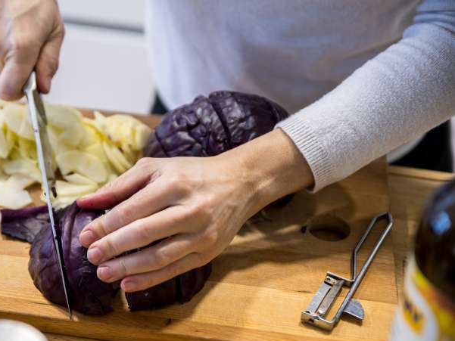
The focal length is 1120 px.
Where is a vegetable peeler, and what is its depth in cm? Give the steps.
Position in the image: (341, 281)
Endpoints: (316, 327), (391, 215)
Size in pixels = √((391 - 316)² + (327 - 215)²) = 135 px
Physical size ≈ 9.8 cm
Distance from the camera = focal length · physical size / size in pixels = 1120 · 9.8 / 135 = 81.3 cm
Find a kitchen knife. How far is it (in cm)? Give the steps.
Position in the image: (45, 166)
Endpoints: (31, 73), (70, 318)
Size in pixels = √((70 - 31)² + (318 - 73)²) = 248 px
Physical size ≈ 20.0 cm
Distance from the camera = focal length · physical size / size in pixels = 1120 · 20.0 / 248 = 90.3 cm
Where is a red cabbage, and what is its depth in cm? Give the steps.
Position in the image: (73, 259)
Endpoints: (28, 209), (98, 314)
Size in pixels = √((98 - 28)² + (314 - 209)²) = 126 px
Physical size ≈ 9.1 cm
Distance from the camera = focal length · physical size / size in pixels = 1120 · 9.1 / 126 = 80.9 cm
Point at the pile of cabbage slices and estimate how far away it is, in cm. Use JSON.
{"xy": [12, 159], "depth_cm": 96.9}
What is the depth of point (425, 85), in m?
0.838
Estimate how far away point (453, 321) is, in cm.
61.4
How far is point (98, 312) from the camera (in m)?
0.809
